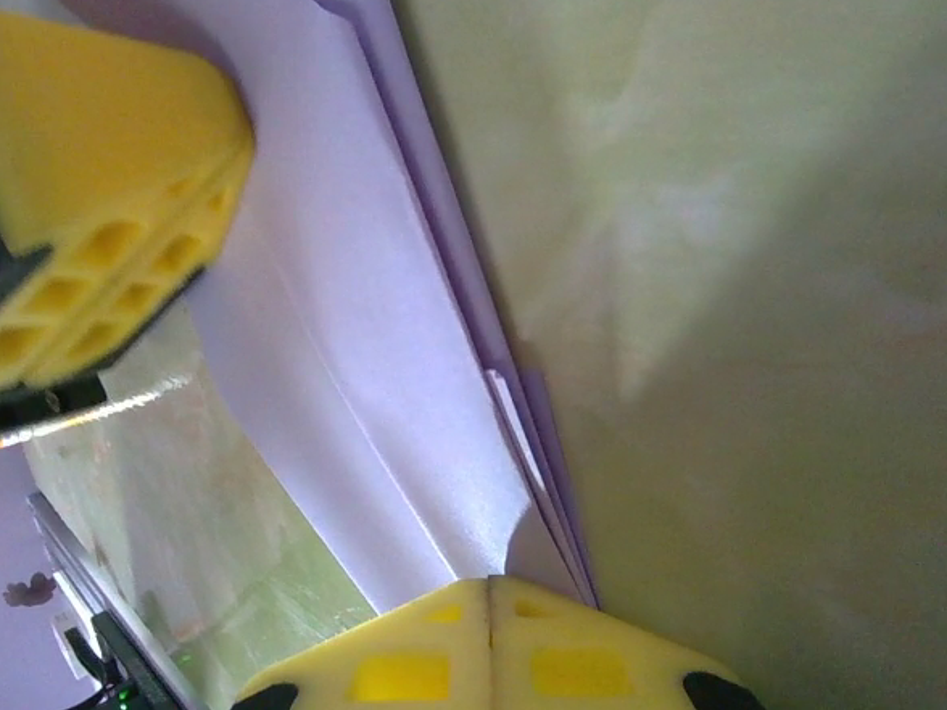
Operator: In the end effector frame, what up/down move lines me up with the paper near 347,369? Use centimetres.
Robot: 2.7 up
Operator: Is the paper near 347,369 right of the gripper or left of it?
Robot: left
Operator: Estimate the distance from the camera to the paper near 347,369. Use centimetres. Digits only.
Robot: 10.5
